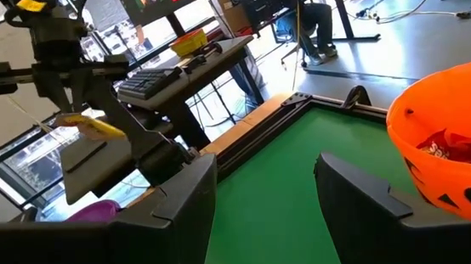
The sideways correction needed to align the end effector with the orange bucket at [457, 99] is 25.4 centimeters right.
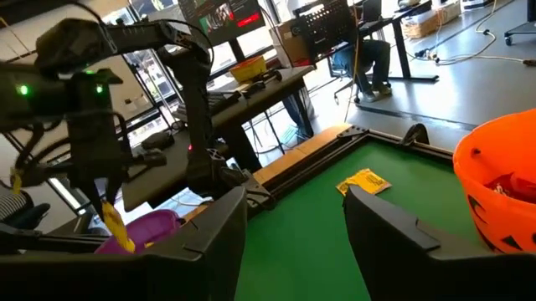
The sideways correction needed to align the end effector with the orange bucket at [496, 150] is 26.7 centimeters right.
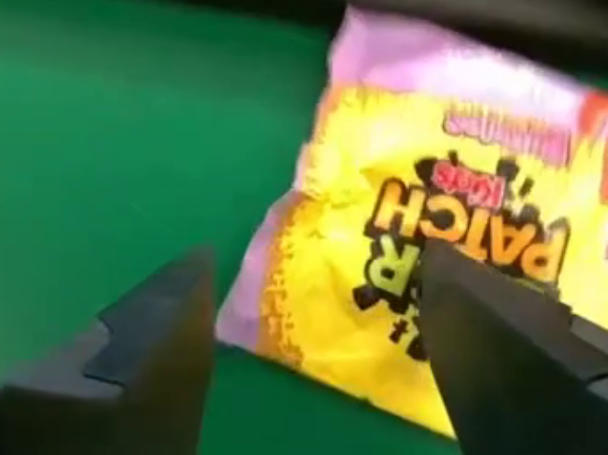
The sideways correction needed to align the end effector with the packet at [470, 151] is 3.1 centimeters right.
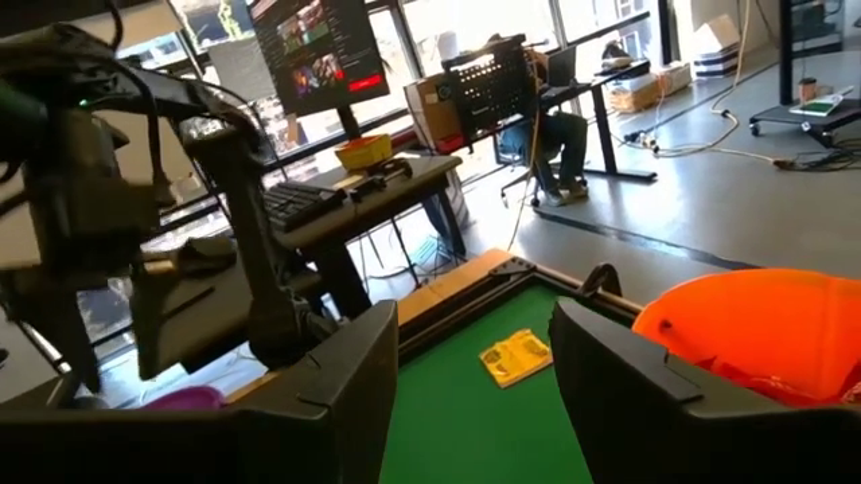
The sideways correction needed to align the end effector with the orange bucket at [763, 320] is 26.3 centimeters right.
